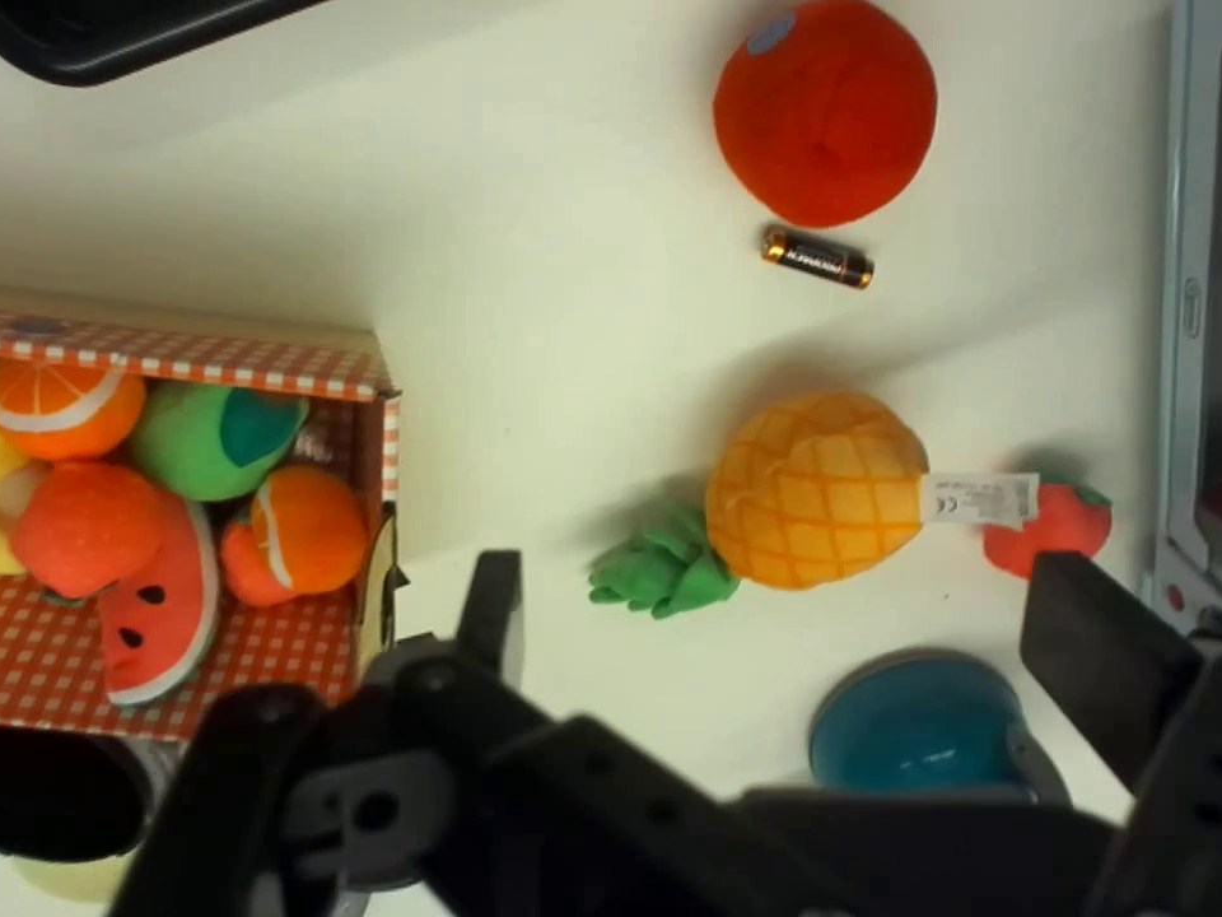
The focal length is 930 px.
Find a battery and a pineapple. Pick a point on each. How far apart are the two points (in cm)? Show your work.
Battery: pixel (817, 259), depth ≈ 40.8 cm
Pineapple: pixel (814, 489), depth ≈ 38.8 cm
Difference across the image ≈ 10.0 cm
Depth difference = 40.8 − 38.8 = 2.0 cm
Distance = √(difference across the image² + depth difference²) = √(10.0² + 2.0²) = 10.2 cm
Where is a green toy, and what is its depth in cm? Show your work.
Pixel: (190, 434)
Edge pixels: (135, 431), (286, 455)
Size in the image = √((286 − 135)² + (455 − 431)²) = 153 px
True size ≈ 6.1 cm
Depth = focal length × true size ÷ size in the image = 930 × 6.1 ÷ 153 = 37.1 cm
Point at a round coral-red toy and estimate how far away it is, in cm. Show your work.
Pixel: (85, 516)
Edge pixels: (54, 591), (133, 469)
Size in the image = √((133 − 54)² + (591 − 469)²) = 145 px
True size ≈ 5.6 cm
Depth = focal length × true size ÷ size in the image = 930 × 5.6 ÷ 145 = 35.9 cm
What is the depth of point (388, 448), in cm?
35.0
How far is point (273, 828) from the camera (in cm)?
9.0
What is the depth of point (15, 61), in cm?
34.9
